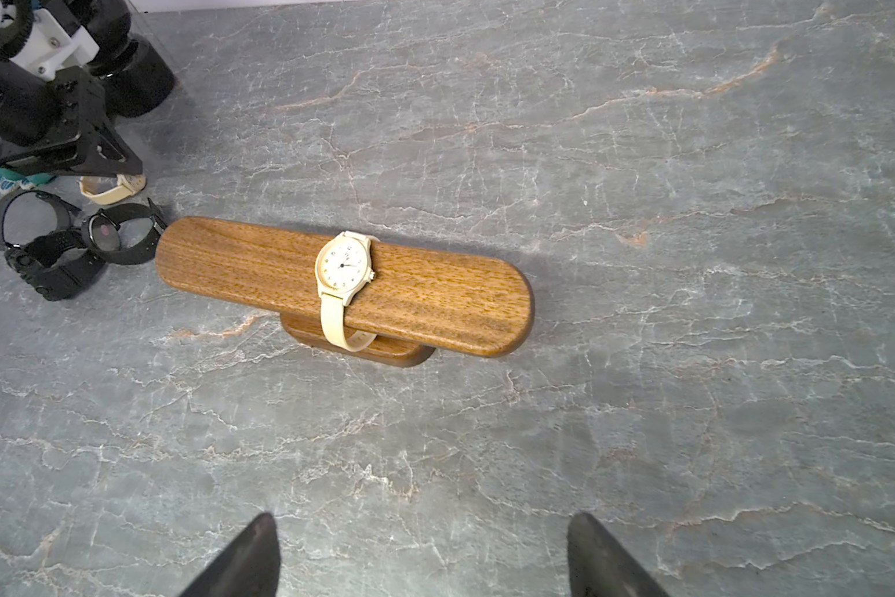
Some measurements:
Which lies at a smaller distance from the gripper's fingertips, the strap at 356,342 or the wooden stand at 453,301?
wooden stand

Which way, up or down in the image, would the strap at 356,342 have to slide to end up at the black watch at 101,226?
up

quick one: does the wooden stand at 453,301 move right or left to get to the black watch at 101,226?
left

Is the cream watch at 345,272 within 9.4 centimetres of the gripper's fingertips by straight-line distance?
No

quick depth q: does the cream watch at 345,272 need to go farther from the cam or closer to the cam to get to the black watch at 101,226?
farther

